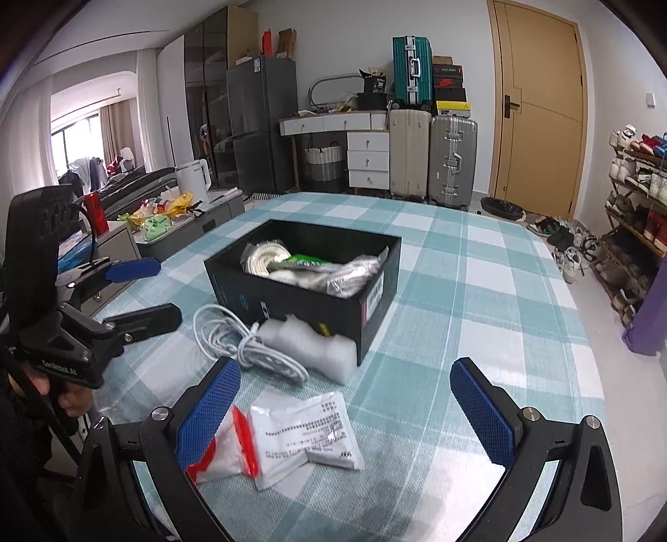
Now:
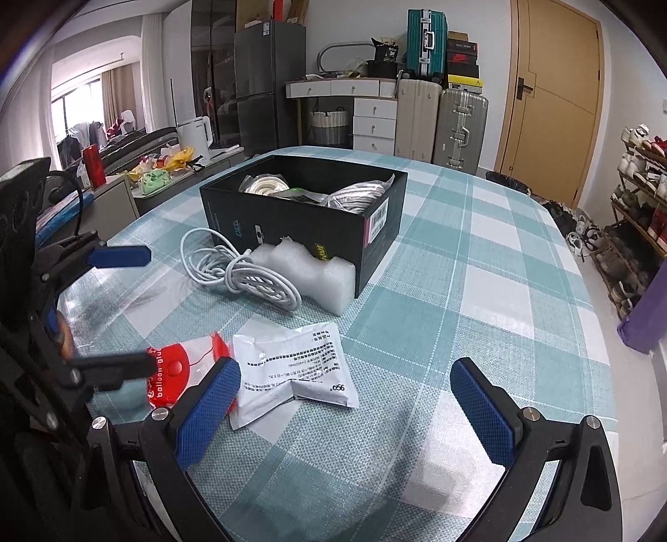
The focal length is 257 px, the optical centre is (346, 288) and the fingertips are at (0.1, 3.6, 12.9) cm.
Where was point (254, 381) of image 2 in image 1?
[273, 449]
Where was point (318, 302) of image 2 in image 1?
[324, 373]
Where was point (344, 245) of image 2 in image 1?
[345, 325]
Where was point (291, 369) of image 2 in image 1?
[304, 437]
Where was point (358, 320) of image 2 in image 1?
[361, 388]
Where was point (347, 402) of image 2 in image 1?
[354, 465]
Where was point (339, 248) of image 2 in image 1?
[340, 327]
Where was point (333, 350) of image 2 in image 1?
[340, 420]
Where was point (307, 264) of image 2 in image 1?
[312, 343]
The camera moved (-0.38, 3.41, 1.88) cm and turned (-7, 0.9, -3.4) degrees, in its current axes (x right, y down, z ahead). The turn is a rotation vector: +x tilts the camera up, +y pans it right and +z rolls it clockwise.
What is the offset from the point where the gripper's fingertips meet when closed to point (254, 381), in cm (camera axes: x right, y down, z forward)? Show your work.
In image 1: (273, 449)
Lens distortion: too large to triangulate
Depth ~ 14.0 cm
Right of the camera ~ -5.5 cm
Down from the camera ~ 5.6 cm
Offset = (right, down, depth) - fingertips = (-5.5, 5.6, 14.0) - (0.1, 3.6, 12.9) = (-5.6, 2.0, 1.1) cm
Between the fingers? no
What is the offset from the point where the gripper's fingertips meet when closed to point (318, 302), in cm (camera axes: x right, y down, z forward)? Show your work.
In image 1: (324, 373)
Lens distortion: too large to triangulate
Depth ~ 19.2 cm
Right of the camera = (x - centre x) * depth / focal length = (318 - 346) * 19.2 / 257 = -2.1 cm
Down from the camera = (y - centre y) * depth / focal length = (302 - 288) * 19.2 / 257 = 1.0 cm
Offset = (right, down, depth) - fingertips = (-2.1, 1.0, 19.2) - (0.1, 3.6, 12.9) = (-2.2, -2.6, 6.3) cm
Between the fingers? no
